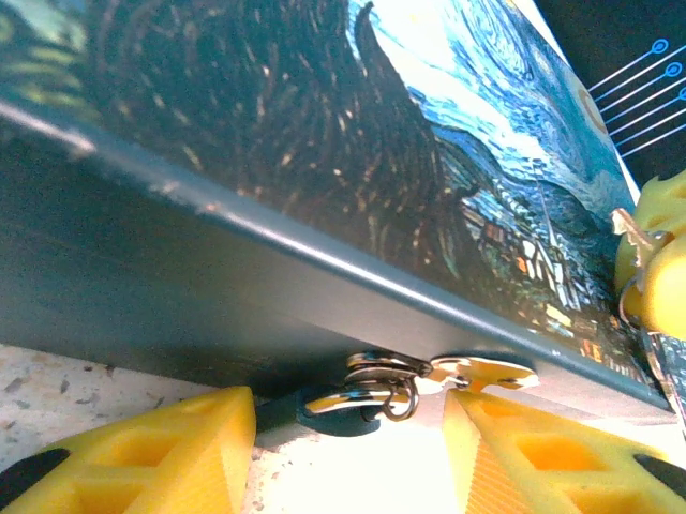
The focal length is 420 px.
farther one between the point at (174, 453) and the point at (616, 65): point at (616, 65)
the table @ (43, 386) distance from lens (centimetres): 8
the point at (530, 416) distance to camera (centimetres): 7
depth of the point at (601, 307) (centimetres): 9
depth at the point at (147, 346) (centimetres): 8
